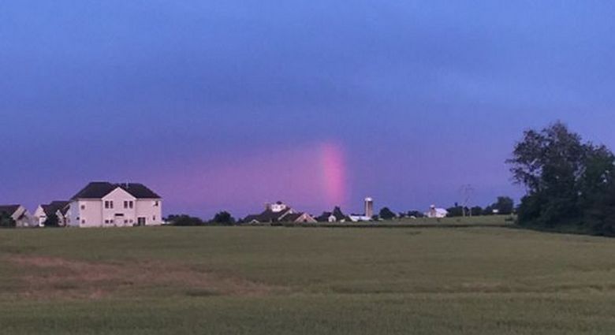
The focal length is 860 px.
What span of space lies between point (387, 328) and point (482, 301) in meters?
6.13

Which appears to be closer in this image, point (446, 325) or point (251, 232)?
point (446, 325)

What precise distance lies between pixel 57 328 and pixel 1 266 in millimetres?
28264

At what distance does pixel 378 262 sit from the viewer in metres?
44.8

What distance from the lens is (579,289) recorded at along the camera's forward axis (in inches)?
1144

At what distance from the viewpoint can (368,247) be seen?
194ft

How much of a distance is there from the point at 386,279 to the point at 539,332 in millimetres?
18182

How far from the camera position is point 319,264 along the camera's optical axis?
42812mm

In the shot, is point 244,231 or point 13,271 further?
point 244,231

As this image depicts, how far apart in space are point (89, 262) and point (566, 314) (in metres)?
32.2

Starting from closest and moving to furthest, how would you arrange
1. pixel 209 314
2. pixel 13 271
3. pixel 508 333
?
pixel 508 333, pixel 209 314, pixel 13 271

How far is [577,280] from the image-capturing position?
33156mm

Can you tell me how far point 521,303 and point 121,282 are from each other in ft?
61.0

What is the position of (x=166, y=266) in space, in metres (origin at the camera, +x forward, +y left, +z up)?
(42.41, 6.97, -4.92)

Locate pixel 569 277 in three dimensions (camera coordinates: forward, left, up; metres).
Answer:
(34.50, -10.56, -4.44)

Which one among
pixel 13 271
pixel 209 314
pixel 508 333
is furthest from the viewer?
pixel 13 271

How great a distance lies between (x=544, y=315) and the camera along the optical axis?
59.9 feet

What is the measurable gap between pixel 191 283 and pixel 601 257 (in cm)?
2676

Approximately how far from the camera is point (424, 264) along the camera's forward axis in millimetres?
42906

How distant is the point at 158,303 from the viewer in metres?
21.5

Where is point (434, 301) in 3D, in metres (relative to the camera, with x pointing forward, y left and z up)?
(21.50, -3.20, -3.36)

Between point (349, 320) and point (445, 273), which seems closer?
point (349, 320)

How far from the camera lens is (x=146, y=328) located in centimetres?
1599
